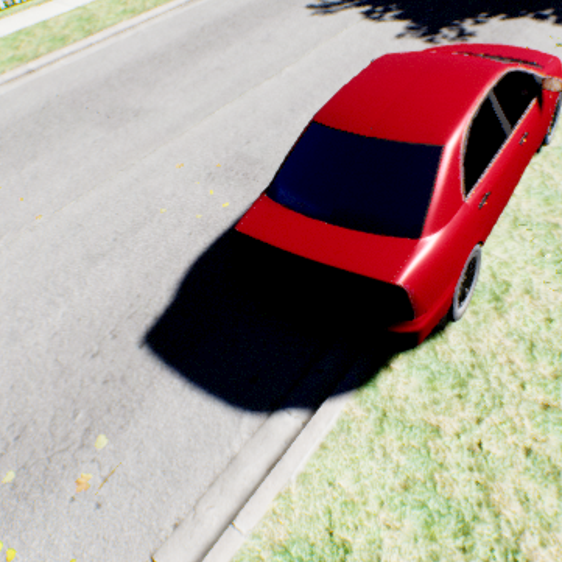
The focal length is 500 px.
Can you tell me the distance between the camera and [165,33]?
10.2 metres

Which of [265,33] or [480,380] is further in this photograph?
[265,33]

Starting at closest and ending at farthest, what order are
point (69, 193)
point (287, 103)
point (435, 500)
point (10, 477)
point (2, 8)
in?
point (435, 500) < point (10, 477) < point (69, 193) < point (287, 103) < point (2, 8)

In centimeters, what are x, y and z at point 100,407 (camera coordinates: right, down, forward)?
(-151, 105, 465)

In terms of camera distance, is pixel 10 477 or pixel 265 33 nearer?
pixel 10 477

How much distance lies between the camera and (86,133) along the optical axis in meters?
7.86

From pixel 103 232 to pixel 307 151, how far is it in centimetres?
307

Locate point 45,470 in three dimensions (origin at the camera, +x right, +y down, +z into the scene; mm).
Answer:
(-1809, 1454, 4364)

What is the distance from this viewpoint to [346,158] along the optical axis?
157 inches

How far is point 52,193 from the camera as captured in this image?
22.6ft

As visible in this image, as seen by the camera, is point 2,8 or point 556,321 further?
point 2,8

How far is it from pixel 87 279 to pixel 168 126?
3048 mm

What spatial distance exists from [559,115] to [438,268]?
14.0ft

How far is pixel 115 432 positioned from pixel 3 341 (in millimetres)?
1714

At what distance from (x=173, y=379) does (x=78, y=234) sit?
8.38 ft

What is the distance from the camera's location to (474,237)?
3930 millimetres

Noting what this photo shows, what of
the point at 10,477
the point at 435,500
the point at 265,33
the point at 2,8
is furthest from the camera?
the point at 2,8

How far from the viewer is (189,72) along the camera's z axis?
28.9 feet

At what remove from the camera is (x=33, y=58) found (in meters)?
9.91

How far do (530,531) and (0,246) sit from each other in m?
6.12

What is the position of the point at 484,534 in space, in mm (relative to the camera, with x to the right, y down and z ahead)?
(1359, 1652, 3358)

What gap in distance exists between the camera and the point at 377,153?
3875 mm

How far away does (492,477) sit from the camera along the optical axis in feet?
11.7
